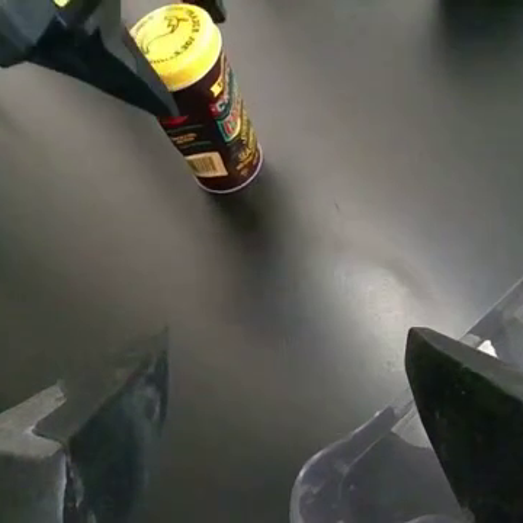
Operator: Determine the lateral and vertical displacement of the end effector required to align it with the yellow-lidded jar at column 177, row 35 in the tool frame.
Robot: It's 0.045 meters left and 0.080 meters up.
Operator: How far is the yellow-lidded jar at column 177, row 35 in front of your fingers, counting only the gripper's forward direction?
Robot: 0.158 meters ahead.
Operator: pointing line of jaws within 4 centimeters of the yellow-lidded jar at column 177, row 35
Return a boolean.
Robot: False
